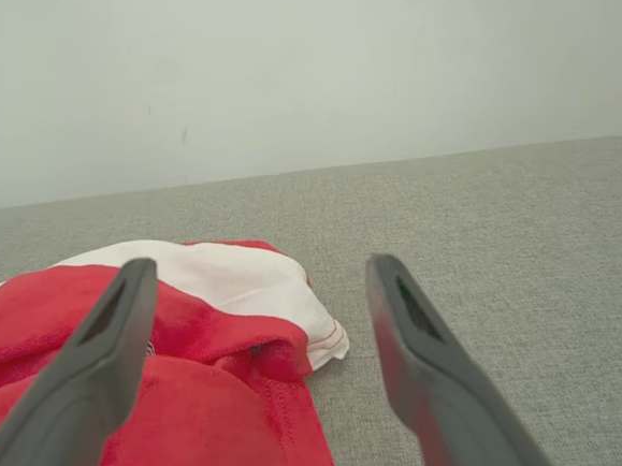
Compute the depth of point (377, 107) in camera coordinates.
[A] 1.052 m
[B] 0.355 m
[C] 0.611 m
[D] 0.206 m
C
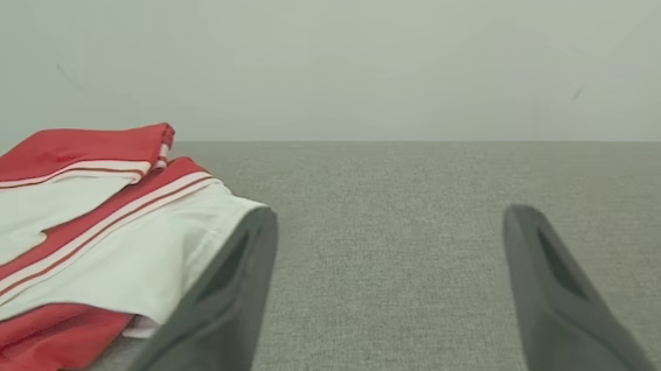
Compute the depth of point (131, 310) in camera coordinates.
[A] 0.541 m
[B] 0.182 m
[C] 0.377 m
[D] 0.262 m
D
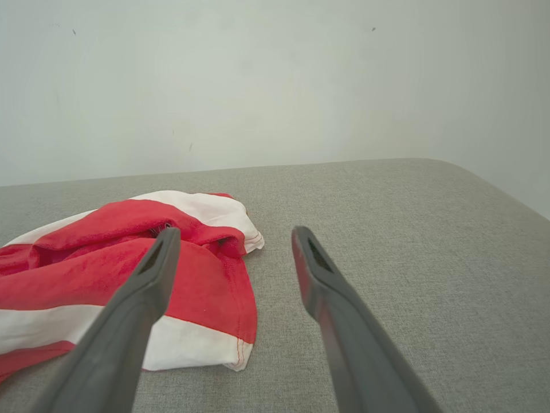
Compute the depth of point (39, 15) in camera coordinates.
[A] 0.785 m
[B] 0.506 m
B
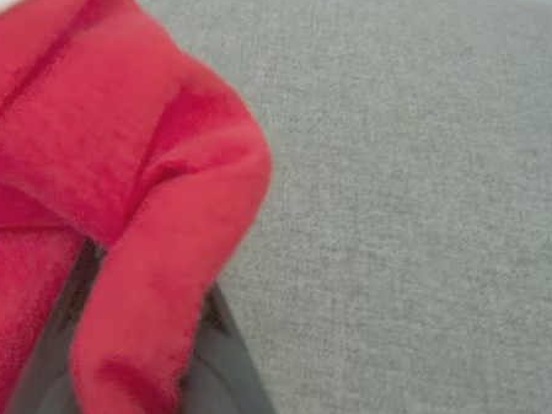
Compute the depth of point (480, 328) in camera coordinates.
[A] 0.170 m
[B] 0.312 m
A
